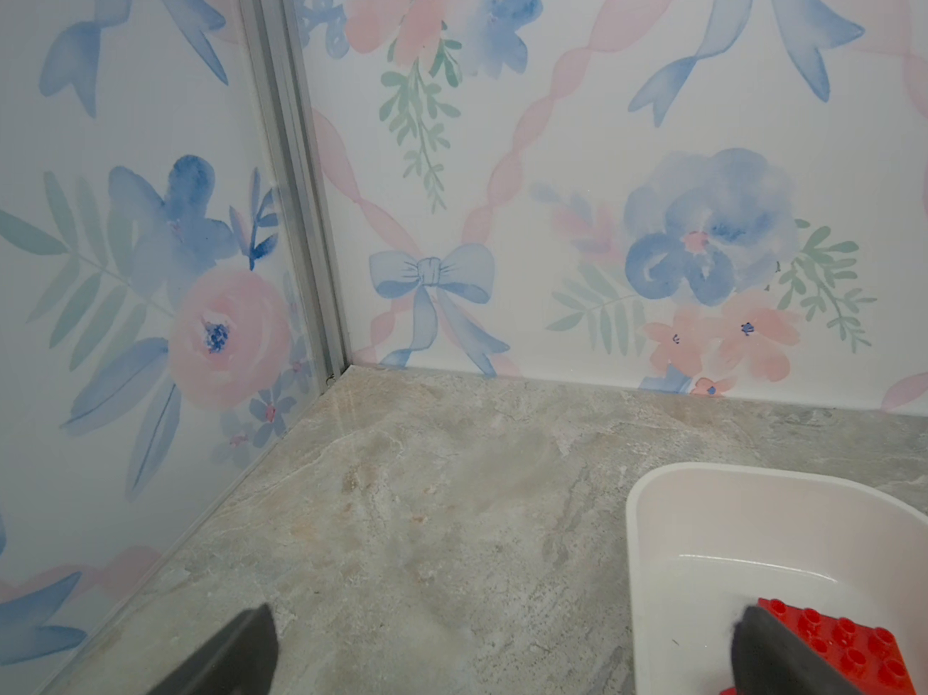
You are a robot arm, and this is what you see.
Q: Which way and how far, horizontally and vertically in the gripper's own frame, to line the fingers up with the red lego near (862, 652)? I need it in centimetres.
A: Right: 17.7 centimetres, down: 13.5 centimetres
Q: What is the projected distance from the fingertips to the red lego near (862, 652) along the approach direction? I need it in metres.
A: 0.084 metres
